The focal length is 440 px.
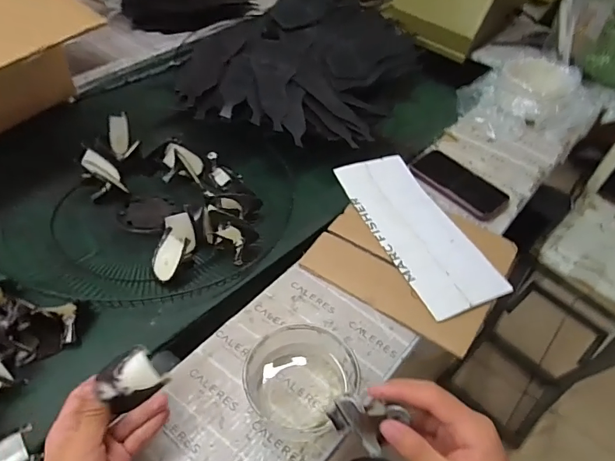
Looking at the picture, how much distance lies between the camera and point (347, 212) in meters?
0.682

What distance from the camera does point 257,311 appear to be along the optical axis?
0.560m

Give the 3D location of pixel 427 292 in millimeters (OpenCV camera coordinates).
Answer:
(160, 85, 578)

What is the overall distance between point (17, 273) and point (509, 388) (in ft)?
4.410

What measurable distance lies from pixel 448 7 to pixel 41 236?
0.999 m

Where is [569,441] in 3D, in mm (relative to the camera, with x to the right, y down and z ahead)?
(790, 639, 1248)

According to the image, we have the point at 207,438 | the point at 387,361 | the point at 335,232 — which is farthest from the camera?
the point at 335,232

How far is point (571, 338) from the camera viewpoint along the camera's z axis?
145.3 centimetres

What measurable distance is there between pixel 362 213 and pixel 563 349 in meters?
1.229

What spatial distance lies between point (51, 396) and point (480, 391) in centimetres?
126.8

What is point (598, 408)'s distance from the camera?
1.510 meters

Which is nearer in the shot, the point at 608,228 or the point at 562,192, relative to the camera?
the point at 608,228

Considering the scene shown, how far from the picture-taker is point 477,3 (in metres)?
1.050

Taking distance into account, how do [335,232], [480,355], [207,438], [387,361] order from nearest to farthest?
[207,438] < [387,361] < [335,232] < [480,355]

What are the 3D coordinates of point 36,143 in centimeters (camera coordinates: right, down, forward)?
(-50.5, -15.6, 87.7)

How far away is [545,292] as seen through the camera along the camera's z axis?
1.225 m

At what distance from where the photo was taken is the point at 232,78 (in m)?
0.806

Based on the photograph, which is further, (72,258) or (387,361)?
(72,258)

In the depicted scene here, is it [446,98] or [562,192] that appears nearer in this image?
[446,98]

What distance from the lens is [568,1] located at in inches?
35.19

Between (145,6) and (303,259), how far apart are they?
79.3 centimetres

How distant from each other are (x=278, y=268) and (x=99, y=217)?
10.95 inches

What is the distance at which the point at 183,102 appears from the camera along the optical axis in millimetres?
779
